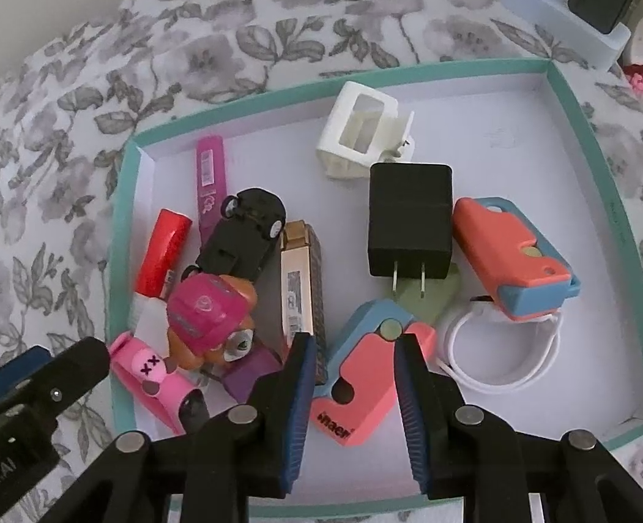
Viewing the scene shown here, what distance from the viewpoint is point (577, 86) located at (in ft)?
0.686

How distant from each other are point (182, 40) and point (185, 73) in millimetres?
55

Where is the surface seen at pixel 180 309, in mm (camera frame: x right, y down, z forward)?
(-57, 20, 144)

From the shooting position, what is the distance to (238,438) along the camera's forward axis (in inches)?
2.89

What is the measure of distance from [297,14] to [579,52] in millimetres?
240

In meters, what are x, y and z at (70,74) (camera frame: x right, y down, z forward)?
(-0.301, -0.212, 0.329)

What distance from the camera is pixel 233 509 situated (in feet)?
0.178

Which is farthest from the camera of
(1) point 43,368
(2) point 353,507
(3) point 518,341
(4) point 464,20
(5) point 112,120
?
(5) point 112,120

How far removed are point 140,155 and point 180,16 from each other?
0.190 metres

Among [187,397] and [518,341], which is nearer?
[187,397]

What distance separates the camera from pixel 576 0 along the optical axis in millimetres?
183

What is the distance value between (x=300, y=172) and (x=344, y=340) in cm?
10.7

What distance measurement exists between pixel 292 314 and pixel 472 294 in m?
0.088

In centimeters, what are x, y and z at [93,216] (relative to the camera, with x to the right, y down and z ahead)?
(-18.0, -3.3, 25.6)

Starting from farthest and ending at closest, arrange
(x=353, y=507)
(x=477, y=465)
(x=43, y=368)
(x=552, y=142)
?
(x=552, y=142) → (x=353, y=507) → (x=43, y=368) → (x=477, y=465)

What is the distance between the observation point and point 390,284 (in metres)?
0.196

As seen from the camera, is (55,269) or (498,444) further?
(55,269)

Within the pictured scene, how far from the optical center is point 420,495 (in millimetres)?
148

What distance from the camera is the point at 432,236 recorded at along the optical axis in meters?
0.161

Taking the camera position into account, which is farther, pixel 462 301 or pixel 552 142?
pixel 552 142

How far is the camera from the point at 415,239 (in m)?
0.162

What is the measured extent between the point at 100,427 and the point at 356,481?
6.84 inches

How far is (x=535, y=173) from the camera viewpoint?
197 millimetres
